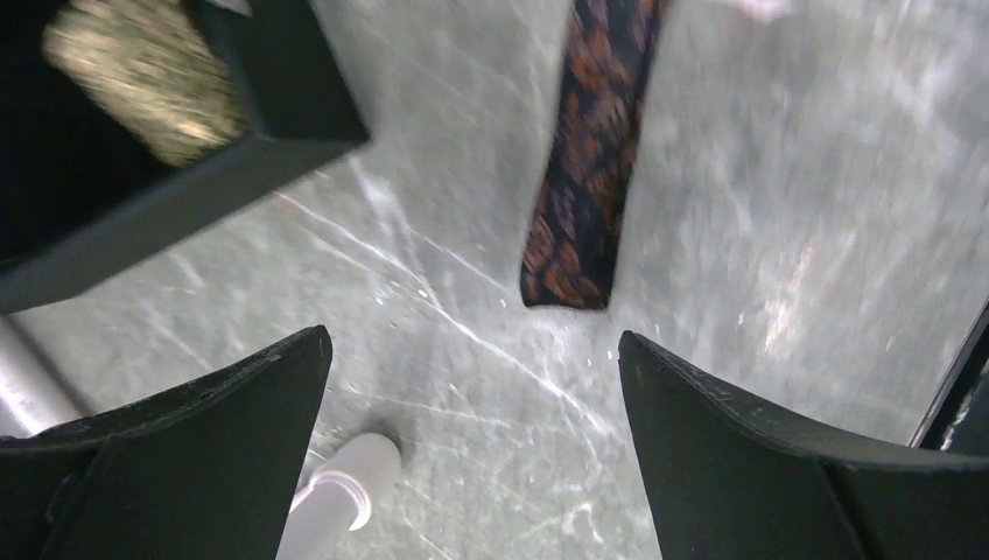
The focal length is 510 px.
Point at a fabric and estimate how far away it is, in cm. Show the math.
Pixel: (572, 245)
Endpoints: (553, 145), (634, 160)
Span in the image = sqrt((634 - 553)^2 + (160 - 145)^2) = 82 px
Real span ≈ 3.3 cm
Depth = focal length * real span / span in the image = 510 * 3.3 / 82 = 20.5 cm
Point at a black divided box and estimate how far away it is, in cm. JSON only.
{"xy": [93, 232], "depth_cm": 20.9}
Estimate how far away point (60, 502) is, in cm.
5.8
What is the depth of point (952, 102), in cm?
18.4
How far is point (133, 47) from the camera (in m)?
0.181
